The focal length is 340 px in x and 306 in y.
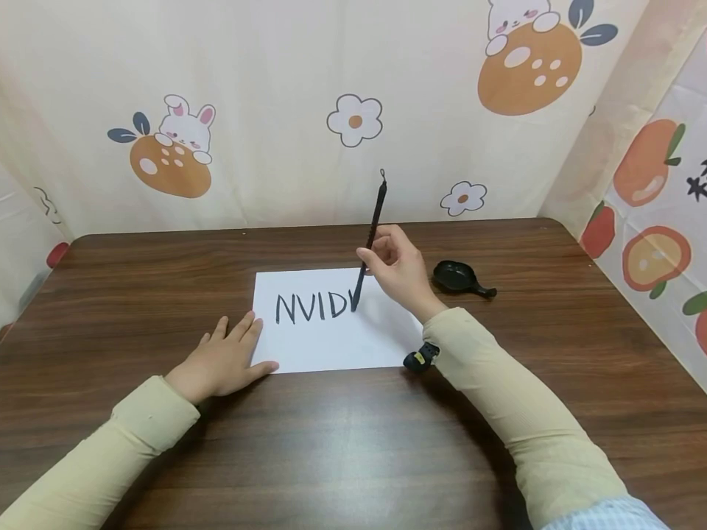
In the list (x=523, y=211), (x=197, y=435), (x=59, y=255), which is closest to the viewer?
(x=197, y=435)

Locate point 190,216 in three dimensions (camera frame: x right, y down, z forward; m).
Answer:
(-0.323, -0.106, 0.654)

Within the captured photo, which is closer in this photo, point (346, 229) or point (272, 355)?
point (272, 355)

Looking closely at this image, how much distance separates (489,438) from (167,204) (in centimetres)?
66.8

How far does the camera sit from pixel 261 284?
587mm

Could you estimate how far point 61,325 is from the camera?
495 mm

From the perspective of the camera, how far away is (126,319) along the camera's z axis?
0.512m

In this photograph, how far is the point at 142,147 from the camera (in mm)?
529

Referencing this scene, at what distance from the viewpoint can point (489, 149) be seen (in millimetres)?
621

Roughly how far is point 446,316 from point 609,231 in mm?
417

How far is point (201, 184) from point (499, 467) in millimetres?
627

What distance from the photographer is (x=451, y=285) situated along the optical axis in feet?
1.922

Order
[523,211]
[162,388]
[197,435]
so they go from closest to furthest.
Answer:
[162,388] < [197,435] < [523,211]

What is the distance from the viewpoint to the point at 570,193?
0.682 meters

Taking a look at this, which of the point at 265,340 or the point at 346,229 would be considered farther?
the point at 346,229

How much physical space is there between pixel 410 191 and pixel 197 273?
1.415 feet

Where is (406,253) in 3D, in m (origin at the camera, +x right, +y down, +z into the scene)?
(0.066, -0.016, 0.441)

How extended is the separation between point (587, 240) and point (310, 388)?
0.592 m

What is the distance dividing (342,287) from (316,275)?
55 mm

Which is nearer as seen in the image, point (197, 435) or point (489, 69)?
point (197, 435)

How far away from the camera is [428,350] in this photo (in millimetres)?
423

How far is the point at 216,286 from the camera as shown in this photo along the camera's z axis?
0.577 meters

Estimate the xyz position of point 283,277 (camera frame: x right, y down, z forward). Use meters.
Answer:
(-0.125, 0.024, 0.603)
